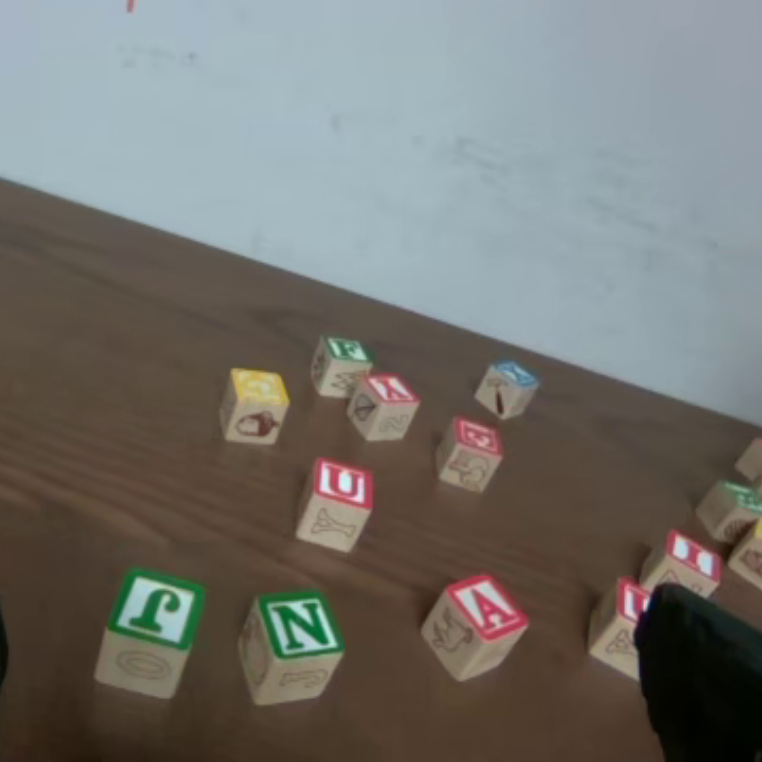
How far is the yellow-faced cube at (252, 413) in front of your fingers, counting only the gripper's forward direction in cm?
about 26.9cm
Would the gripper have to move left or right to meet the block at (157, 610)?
left
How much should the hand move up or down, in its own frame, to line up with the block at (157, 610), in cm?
down 11.3cm
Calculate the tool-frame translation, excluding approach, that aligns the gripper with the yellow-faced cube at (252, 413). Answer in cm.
left 3.4cm, down 11.4cm
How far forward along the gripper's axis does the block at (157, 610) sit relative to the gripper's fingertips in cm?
about 11.8cm
